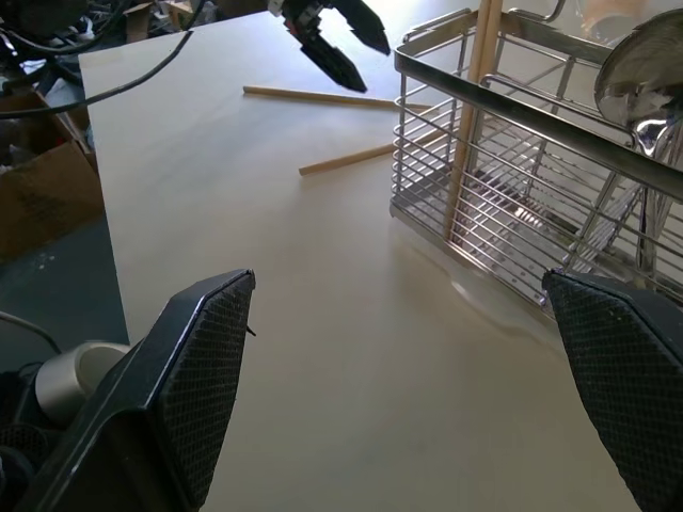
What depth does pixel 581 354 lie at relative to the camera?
0.283 ft

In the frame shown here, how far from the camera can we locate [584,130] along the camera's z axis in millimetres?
171

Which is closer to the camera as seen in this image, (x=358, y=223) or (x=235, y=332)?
(x=235, y=332)

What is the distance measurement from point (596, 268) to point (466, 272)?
86 millimetres

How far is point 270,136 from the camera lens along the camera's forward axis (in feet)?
1.47

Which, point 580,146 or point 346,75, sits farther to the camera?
point 346,75

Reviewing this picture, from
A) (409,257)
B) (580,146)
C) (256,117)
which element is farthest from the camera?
(256,117)

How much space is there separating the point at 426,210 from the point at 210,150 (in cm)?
23.8

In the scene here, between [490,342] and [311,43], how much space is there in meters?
0.31

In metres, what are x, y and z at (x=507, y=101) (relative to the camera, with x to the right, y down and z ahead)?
(0.077, -0.069, 0.188)

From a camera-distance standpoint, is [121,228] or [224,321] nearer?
[224,321]

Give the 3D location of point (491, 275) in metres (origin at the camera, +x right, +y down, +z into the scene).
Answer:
(0.103, 0.013, 0.279)

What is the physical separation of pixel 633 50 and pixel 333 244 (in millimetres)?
219

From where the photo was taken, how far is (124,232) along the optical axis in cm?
36.1

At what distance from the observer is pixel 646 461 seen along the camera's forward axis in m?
0.07

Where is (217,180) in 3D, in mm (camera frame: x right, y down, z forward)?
(-114, -72, 404)

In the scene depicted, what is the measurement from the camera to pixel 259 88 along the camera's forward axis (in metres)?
0.51

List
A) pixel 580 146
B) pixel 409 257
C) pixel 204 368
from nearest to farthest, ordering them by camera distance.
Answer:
pixel 204 368
pixel 580 146
pixel 409 257

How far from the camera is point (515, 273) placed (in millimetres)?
300

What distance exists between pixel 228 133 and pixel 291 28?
0.13m

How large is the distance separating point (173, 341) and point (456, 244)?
265 millimetres

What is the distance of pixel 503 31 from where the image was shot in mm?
245

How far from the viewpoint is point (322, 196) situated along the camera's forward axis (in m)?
0.38
